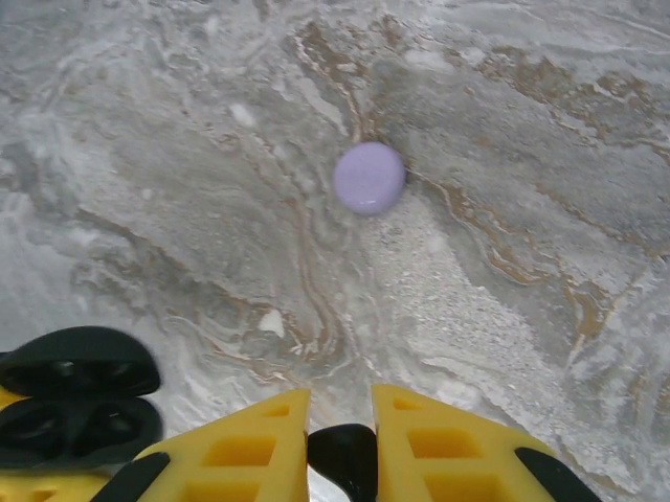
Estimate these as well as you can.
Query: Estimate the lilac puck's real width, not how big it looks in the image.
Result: 0.049 meters.
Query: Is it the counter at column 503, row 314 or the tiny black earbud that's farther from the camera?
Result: The counter.
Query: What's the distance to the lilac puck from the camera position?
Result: 0.271 meters.
